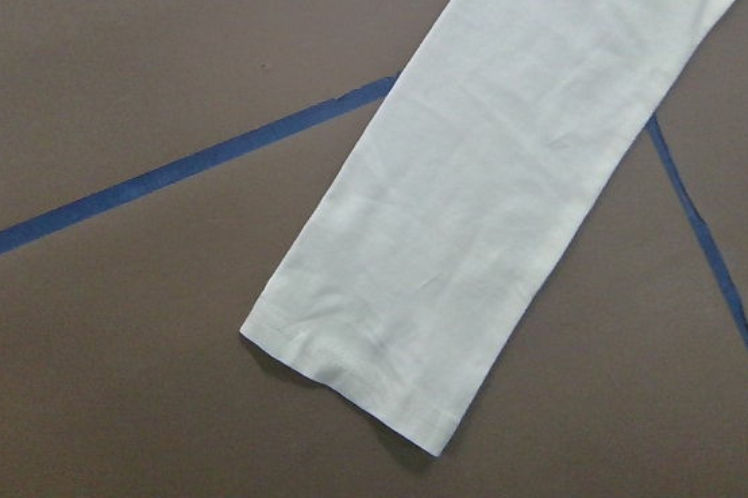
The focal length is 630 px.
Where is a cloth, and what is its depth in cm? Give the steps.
Location: (462, 195)
Opposite edges: (434, 27), (617, 161)
Span in the image = sqrt((617 - 434)^2 + (161 - 27)^2) = 227 px
Real span ≈ 12.8 cm
Depth = focal length * real span / span in the image = 630 * 12.8 / 227 = 35.5 cm
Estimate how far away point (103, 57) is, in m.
0.308
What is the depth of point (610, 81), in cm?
36.0
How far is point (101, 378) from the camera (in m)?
0.293
